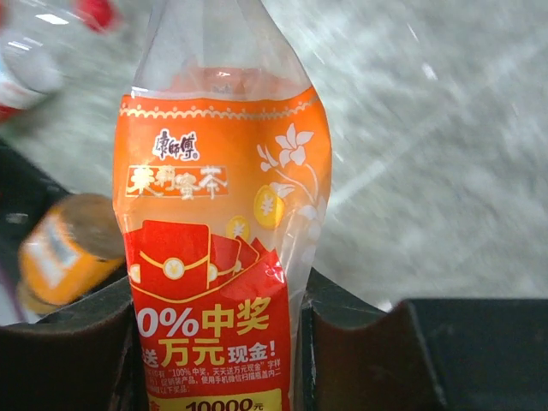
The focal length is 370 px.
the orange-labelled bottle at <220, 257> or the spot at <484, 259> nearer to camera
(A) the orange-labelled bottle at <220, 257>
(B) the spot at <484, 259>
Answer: (A)
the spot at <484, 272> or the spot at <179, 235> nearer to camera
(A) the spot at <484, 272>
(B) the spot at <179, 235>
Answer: (B)
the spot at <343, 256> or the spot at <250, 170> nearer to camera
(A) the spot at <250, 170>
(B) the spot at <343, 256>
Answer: (A)
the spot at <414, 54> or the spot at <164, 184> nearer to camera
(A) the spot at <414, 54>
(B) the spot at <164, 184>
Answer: (B)
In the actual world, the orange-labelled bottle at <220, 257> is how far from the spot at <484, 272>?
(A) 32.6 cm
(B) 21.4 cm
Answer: (B)
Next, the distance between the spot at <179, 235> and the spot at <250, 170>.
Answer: 2.2 cm
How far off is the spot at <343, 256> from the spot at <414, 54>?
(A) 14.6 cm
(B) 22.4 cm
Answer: (A)
